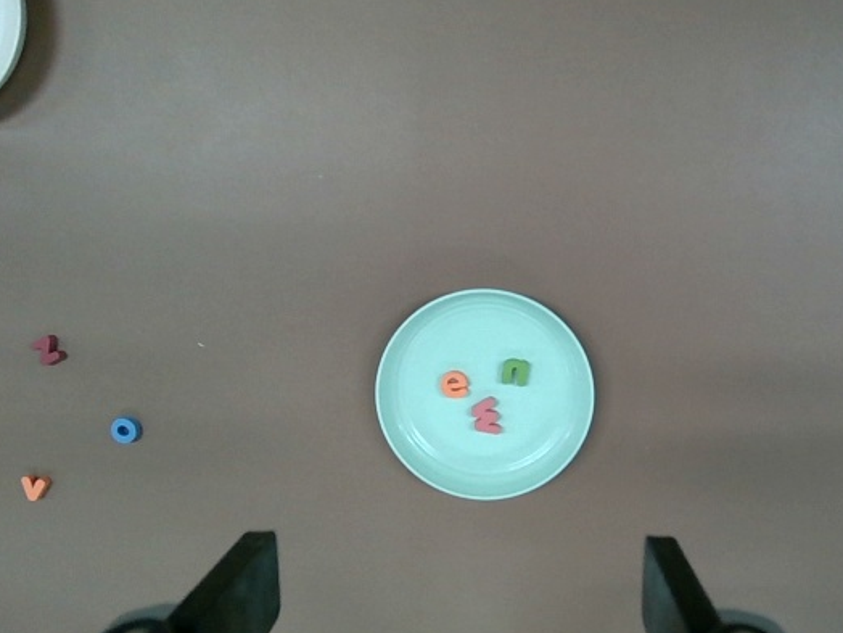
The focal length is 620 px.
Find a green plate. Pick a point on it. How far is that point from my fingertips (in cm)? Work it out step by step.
Where the fingertips would meet: pixel (466, 550), depth ≈ 16.4 cm
Green plate: pixel (411, 419), depth ≈ 58.5 cm
Ahead = object depth - fingertip depth = 58.5 - 16.4 = 42.1 cm
Right of the fingertips ≈ -8.0 cm
Down from the fingertips ≈ 3.1 cm
Distance = √(ahead² + right² + down²) = √(42.1² + (-8.0)² + 3.1²) = 43.0 cm
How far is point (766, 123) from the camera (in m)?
0.541
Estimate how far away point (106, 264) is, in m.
0.576
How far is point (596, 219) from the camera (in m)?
0.558
